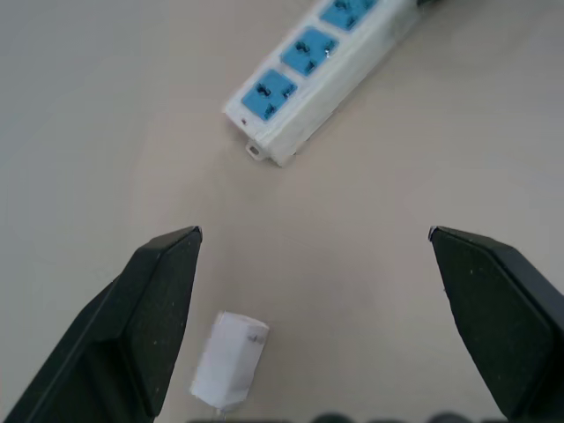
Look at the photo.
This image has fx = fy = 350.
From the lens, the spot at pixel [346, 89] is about 24.4 cm away.
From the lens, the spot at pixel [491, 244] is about 7.7 cm away.
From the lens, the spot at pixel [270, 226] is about 23.6 cm away.
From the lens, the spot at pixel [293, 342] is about 20.3 cm away.
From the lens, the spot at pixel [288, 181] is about 24.3 cm away.
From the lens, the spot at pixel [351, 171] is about 22.9 cm away.
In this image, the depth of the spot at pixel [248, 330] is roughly 19.7 cm.
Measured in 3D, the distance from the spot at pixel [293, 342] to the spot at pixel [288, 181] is 10.5 cm.
